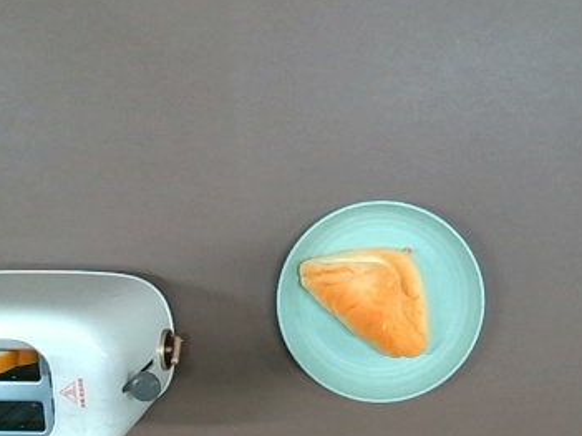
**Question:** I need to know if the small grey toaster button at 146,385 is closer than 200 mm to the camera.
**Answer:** No

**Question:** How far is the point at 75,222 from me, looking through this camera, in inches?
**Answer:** About 25.7 in

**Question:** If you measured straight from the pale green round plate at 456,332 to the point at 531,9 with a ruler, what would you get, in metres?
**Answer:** About 0.310 m

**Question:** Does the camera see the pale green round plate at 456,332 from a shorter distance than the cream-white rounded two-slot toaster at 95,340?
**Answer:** No

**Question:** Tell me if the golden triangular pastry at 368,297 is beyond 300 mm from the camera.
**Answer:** Yes

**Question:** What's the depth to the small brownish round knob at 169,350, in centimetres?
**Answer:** About 61.1 cm

